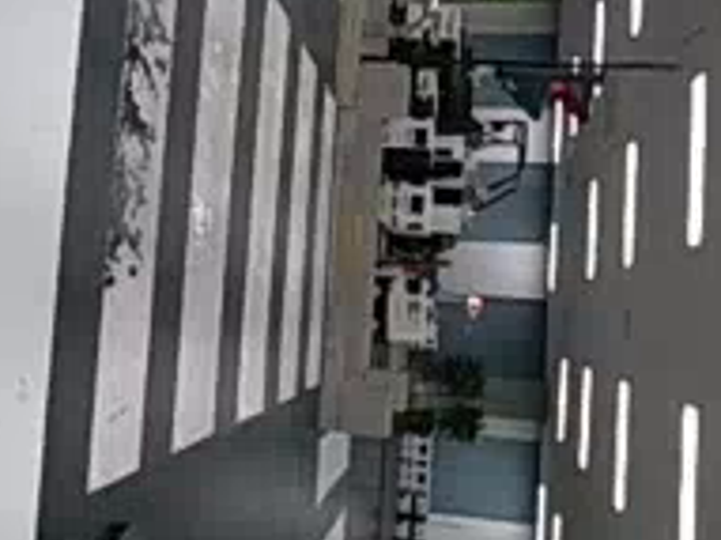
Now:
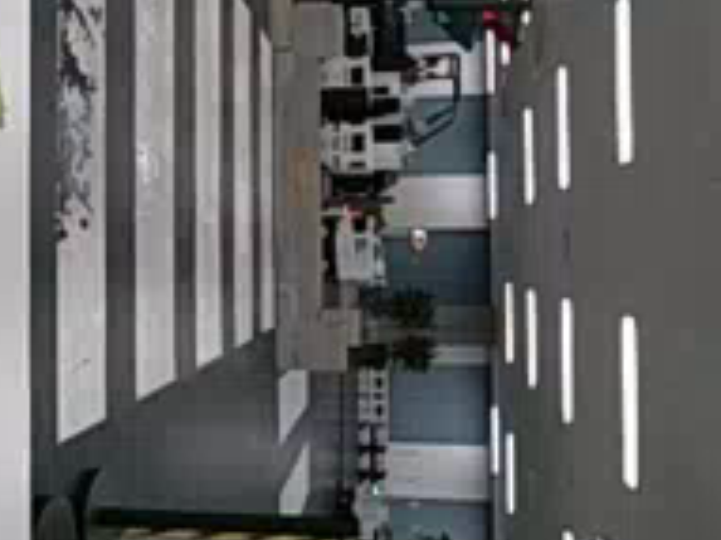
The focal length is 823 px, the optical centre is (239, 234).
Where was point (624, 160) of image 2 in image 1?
[694, 242]
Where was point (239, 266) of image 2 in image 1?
[287, 322]
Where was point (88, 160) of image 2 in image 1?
[142, 207]
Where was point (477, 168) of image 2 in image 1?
[538, 237]
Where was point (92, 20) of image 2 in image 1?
[157, 71]
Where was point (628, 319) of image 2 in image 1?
[691, 408]
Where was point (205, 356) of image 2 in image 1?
[246, 412]
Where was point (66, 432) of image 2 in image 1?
[96, 482]
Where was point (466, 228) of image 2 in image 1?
[524, 298]
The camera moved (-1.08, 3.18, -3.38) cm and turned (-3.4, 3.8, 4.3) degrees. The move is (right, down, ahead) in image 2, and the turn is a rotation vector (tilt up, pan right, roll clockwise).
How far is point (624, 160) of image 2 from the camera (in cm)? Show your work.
Same point in image 1: (694, 242)
Lens distortion: small
Without the rotation = (694, 242) rotated by (3.4, -3.8, -4.3) degrees = (624, 163)
Disparity in y = 163 - 160 = 3 px, too small to triangulate
Depth by eye ~ 615.8 cm
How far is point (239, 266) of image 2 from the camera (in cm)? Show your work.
Same point in image 1: (287, 322)
Lens distortion: small
Without the rotation = (287, 322) rotated by (3.4, -3.8, -4.3) degrees = (237, 271)
Disparity in y = 271 - 266 = 5 px, too small to triangulate
Depth by eye ~ 521.1 cm
